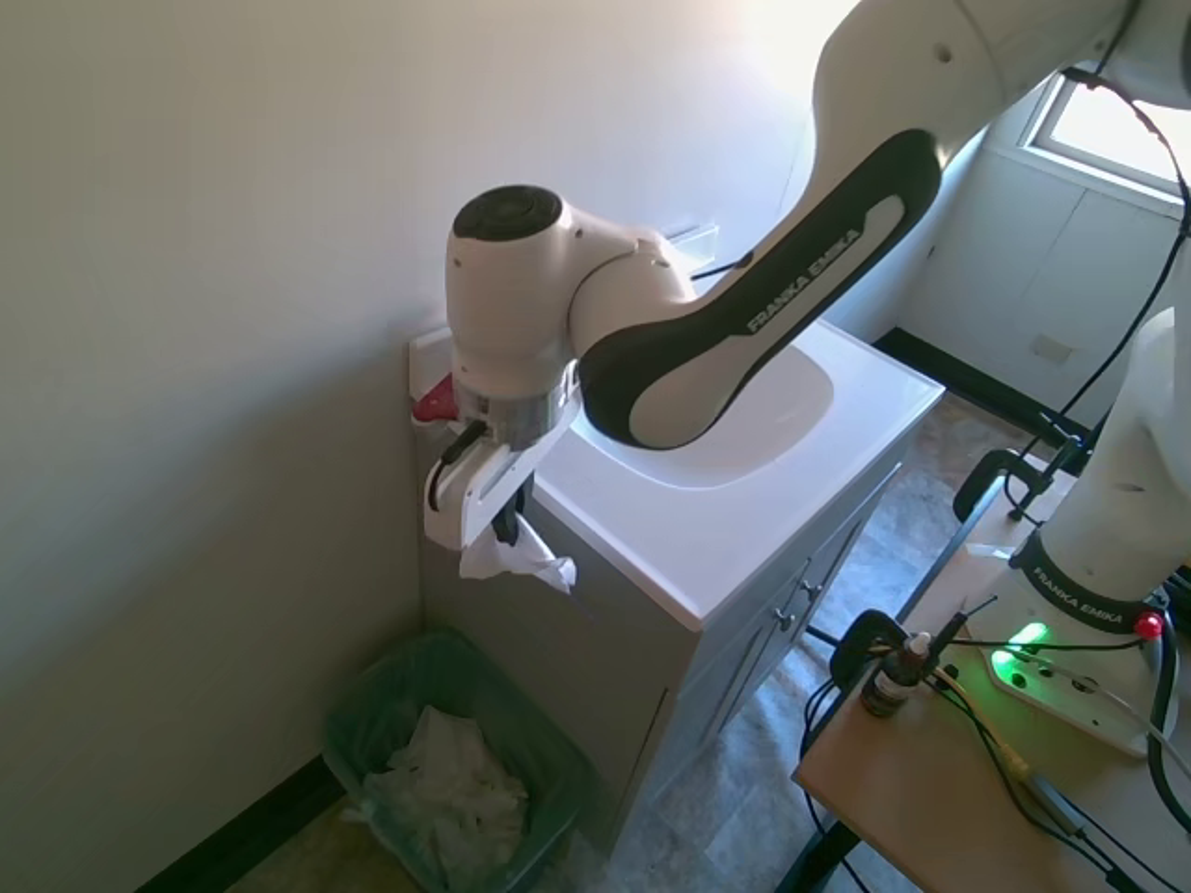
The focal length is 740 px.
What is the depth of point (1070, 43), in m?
0.417
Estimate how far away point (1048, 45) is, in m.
0.412
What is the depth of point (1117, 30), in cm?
43.5
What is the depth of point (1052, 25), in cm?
40.4
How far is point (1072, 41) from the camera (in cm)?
41.7
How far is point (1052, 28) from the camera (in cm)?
40.5
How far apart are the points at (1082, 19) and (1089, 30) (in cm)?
1.4
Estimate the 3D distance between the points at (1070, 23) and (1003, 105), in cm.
4.8
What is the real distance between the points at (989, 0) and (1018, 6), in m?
0.016
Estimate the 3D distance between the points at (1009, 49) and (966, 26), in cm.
2.7
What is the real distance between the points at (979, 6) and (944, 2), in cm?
2.0
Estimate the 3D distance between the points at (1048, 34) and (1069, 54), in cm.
3.1
